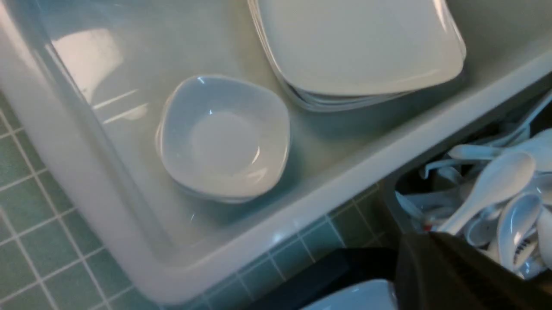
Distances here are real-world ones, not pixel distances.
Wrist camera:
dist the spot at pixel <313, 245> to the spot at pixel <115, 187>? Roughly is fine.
approximately 23 cm
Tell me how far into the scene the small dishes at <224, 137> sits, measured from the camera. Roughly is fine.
approximately 42 cm
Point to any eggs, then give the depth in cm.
not in the image
